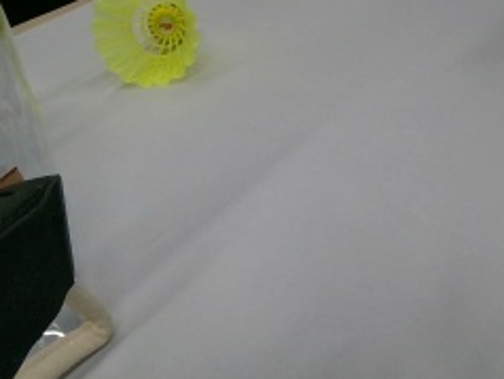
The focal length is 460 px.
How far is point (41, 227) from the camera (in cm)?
8.2
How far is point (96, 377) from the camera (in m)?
0.14
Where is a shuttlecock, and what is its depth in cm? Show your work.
Pixel: (145, 32)
Opposite edges: (94, 30), (198, 30)
Apparent span = 198 − 94 = 104 px
Physical span ≈ 6.3 cm
Distance from the camera = focal length × physical span ÷ apparent span = 460 × 6.3 ÷ 104 = 27.9 cm
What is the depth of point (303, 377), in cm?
13.5
